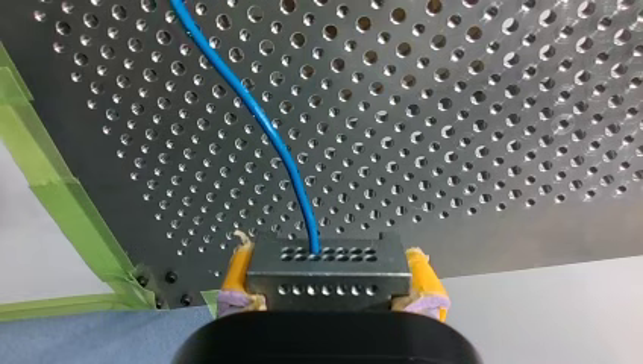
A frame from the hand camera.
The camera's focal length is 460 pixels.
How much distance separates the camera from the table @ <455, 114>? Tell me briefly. Relative to the camera, the table @ <455, 114> sits at a depth of 295 millimeters.
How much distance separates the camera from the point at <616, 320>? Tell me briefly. In this image, the depth of the point at <616, 320> is roughly 403 millimeters.
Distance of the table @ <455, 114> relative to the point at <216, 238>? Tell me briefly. The point at <216, 238> and the table @ <455, 114> sit about 212 millimeters from each other.
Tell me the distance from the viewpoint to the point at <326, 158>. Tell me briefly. Looking through the camera, the point at <326, 158> is about 323 millimeters away.
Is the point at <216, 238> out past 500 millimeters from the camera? No
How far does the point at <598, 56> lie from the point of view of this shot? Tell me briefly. The z-distance from the camera to the point at <598, 56> is 270 millimeters.
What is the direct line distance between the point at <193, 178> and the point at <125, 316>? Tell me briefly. The distance of the point at <193, 178> from the point at <125, 316> is about 255 millimeters.
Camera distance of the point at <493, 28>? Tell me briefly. The z-distance from the camera to the point at <493, 28> is 262 millimeters.
